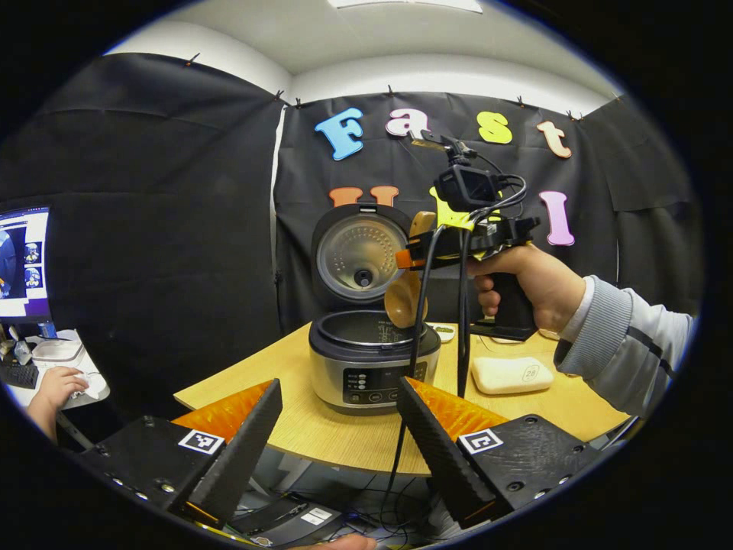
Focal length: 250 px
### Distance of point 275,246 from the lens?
1125 mm

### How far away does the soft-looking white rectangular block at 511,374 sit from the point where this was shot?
383 mm

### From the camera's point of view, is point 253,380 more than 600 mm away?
nope

